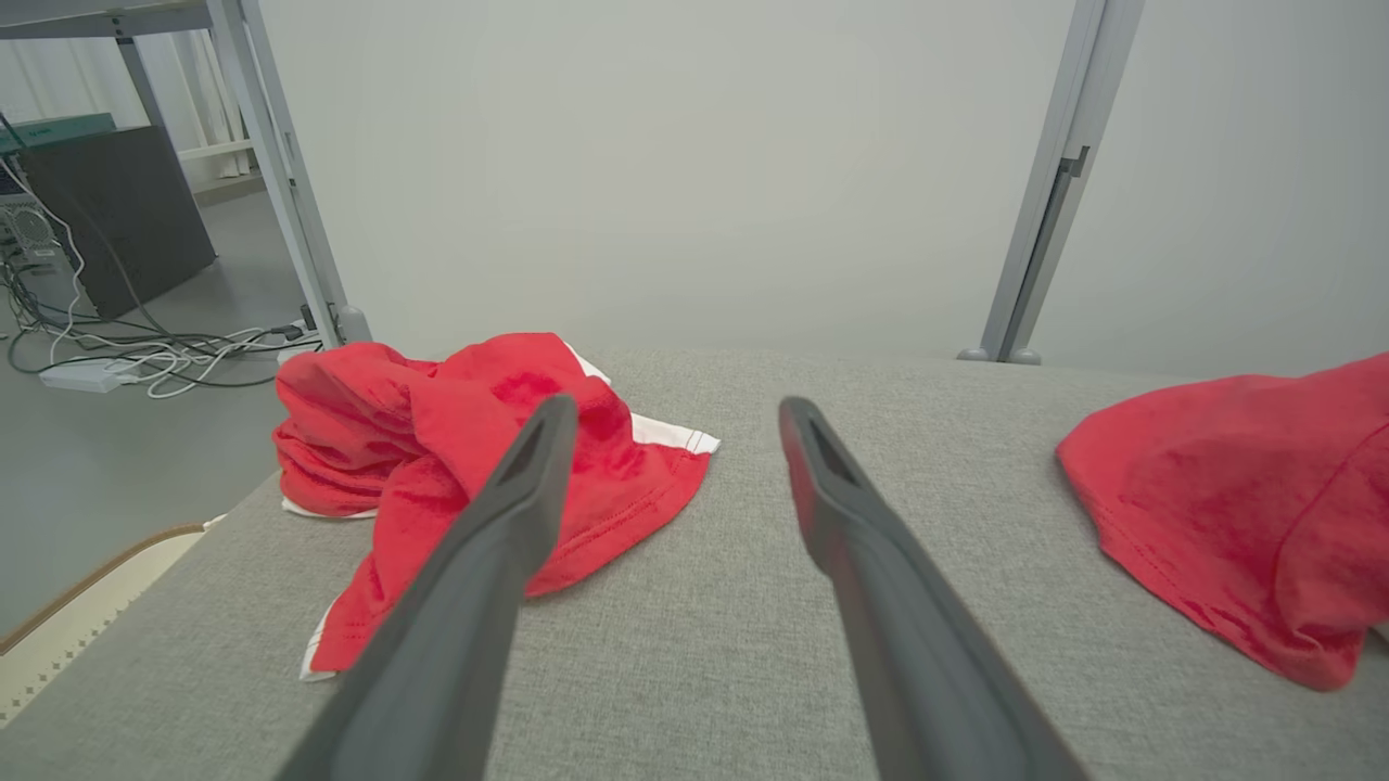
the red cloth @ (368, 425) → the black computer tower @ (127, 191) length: 71.6 inches
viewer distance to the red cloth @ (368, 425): 10.8 inches
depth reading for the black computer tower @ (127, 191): 53.1 inches
